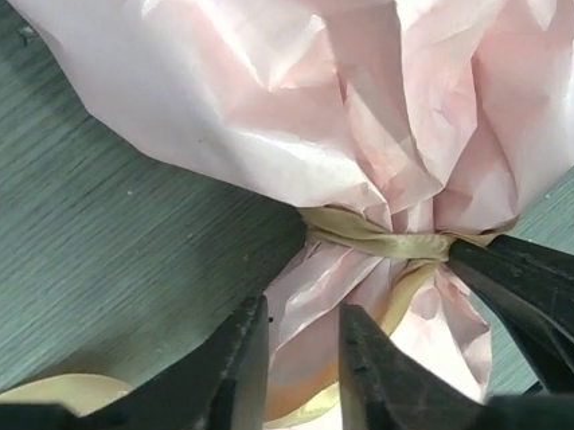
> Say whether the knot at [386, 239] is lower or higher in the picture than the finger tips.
The knot at [386, 239] is higher in the picture.
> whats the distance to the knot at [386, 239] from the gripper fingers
About 3.2 centimetres from the knot at [386, 239].
